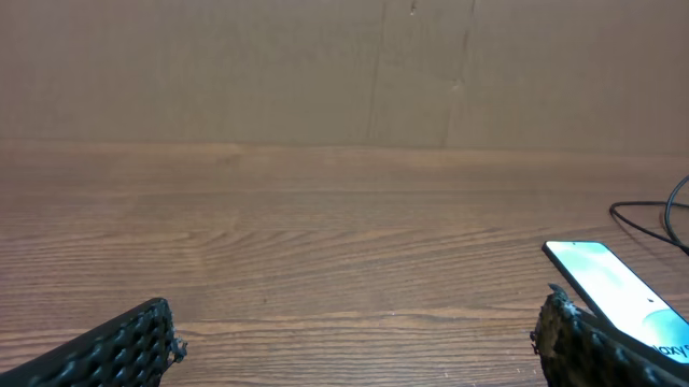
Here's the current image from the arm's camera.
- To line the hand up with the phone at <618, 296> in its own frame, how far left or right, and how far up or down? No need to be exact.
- It's 11 in right and 7 in down in the gripper's frame.
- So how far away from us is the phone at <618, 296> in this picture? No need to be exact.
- Around 13 in.
